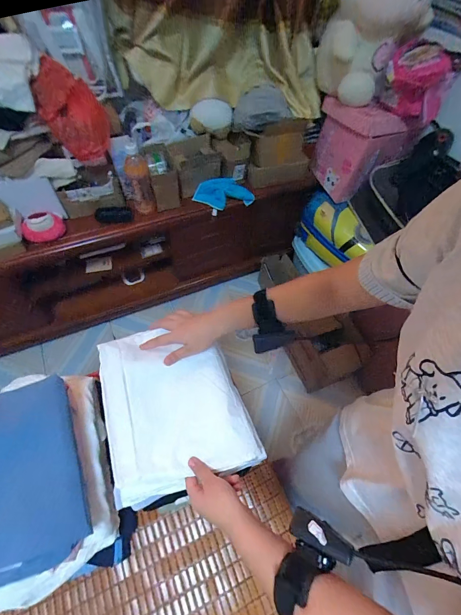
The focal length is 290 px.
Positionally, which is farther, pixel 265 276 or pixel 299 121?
pixel 265 276

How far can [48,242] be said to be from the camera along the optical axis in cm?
89.6

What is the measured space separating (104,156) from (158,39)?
1.120 feet

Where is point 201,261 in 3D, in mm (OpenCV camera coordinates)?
(-130, -209, 1318)

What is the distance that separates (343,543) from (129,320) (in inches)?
50.77

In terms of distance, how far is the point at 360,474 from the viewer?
16.07 inches

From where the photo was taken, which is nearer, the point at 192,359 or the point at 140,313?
the point at 192,359

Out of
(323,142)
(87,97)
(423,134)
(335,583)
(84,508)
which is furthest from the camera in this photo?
(323,142)

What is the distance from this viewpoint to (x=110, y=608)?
540 millimetres

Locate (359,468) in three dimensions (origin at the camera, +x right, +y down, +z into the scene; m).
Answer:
(0.185, 0.230, 0.416)

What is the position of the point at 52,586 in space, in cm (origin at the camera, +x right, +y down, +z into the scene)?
(-29.5, 46.3, 48.1)

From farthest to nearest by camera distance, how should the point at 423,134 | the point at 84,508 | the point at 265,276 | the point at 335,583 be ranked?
the point at 265,276, the point at 423,134, the point at 84,508, the point at 335,583

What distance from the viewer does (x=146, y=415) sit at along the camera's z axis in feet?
1.579

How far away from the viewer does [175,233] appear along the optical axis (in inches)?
43.52

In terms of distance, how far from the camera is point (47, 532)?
0.433m

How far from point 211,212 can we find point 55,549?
0.932m

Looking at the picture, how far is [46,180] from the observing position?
836mm

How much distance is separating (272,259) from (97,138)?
0.873 m

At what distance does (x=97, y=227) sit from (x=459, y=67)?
1.102 m

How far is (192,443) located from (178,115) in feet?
3.332

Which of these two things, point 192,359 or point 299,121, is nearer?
point 192,359

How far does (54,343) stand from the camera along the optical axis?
4.447 feet

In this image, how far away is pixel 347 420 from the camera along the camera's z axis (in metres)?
0.481
